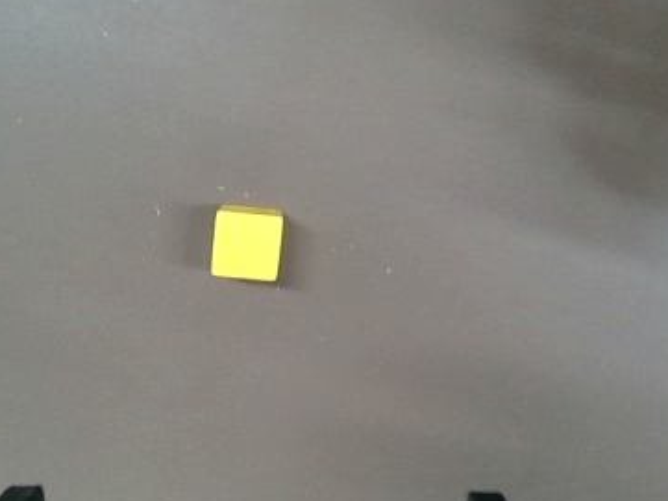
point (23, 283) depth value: 57.7 cm
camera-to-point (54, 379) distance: 59.2 cm
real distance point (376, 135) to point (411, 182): 4.7 cm
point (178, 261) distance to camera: 58.1 cm
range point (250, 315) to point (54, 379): 17.4 cm
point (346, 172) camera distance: 57.7 cm
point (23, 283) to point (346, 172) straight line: 28.0 cm
